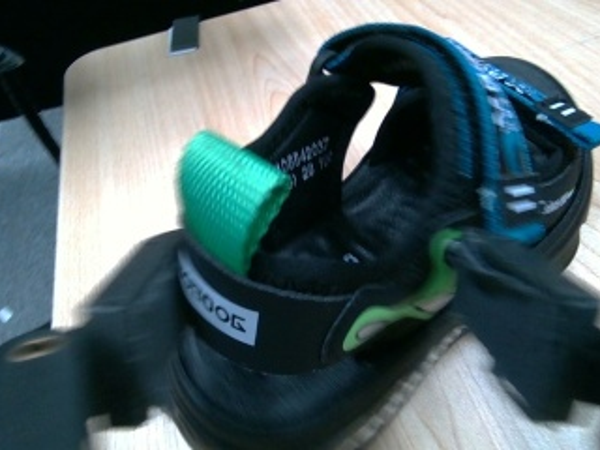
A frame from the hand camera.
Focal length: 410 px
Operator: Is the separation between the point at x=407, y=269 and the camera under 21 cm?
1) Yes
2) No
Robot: 1
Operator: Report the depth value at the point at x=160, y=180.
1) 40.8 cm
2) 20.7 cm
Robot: 2
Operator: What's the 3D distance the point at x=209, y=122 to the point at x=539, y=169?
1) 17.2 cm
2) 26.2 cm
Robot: 1
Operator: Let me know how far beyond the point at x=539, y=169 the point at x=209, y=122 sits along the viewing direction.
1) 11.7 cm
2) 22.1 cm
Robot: 1
